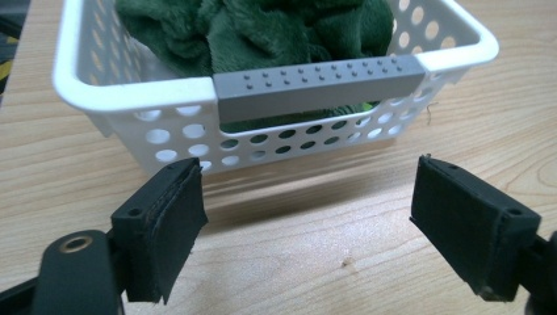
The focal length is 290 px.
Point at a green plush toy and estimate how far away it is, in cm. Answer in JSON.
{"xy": [209, 36], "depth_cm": 12.7}
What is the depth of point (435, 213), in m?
0.087
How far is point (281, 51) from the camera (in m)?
0.114
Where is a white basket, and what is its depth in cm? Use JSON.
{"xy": [154, 108], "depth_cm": 8.8}
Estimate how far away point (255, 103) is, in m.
0.096
